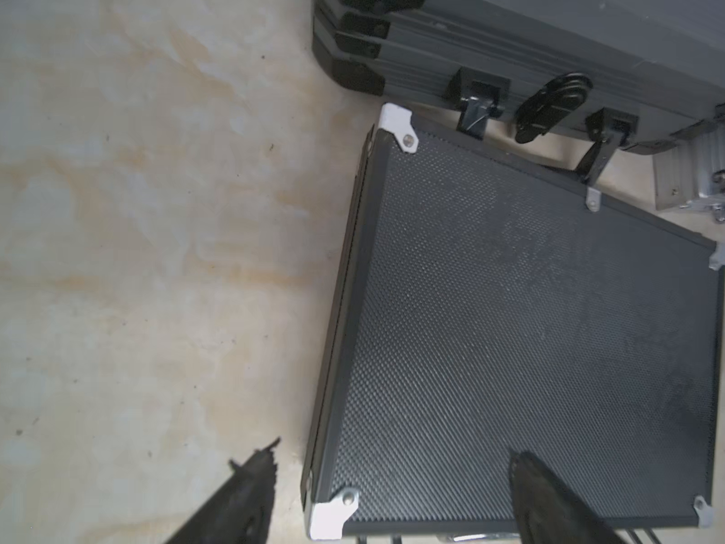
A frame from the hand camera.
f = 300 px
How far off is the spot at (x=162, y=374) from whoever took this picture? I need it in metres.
about 0.180 metres
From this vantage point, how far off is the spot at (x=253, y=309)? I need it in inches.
about 7.7 inches
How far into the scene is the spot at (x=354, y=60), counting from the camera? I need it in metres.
about 0.183 metres
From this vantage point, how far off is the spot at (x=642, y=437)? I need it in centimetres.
about 18.9 centimetres
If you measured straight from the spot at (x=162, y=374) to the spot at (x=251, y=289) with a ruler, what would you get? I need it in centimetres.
about 6.5 centimetres
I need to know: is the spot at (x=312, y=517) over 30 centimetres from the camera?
no
